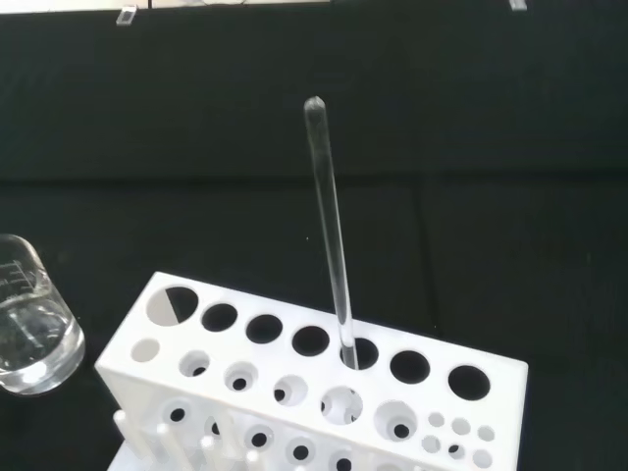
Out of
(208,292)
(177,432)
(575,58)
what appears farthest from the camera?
(575,58)

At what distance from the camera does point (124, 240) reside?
20.22 inches

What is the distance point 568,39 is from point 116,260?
55.5 cm

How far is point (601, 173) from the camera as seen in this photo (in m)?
0.547

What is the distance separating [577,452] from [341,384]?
0.171m

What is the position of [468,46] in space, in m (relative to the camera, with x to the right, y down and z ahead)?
(0.174, -0.219, 0.695)

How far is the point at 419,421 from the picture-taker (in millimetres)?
304

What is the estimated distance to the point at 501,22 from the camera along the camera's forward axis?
0.729 metres

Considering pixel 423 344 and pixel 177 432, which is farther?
pixel 177 432

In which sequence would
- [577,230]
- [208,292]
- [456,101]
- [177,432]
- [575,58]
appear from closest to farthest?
[208,292] → [177,432] → [577,230] → [456,101] → [575,58]

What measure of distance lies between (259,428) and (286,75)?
1.361ft

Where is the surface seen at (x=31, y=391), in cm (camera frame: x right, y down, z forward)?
(-19.6, 10.7, 41.6)

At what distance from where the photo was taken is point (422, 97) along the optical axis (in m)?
0.635

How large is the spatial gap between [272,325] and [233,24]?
0.513m

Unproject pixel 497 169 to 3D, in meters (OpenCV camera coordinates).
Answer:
(0.166, -0.062, 0.555)

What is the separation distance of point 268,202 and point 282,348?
0.224 meters

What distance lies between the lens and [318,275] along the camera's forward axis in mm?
481

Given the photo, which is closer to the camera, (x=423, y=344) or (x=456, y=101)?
(x=423, y=344)

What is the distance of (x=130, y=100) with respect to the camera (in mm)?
651

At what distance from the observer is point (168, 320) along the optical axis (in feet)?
1.263

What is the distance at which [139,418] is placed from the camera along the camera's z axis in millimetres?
382

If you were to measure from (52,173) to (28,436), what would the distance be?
10.55 inches

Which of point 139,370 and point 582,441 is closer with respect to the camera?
point 139,370
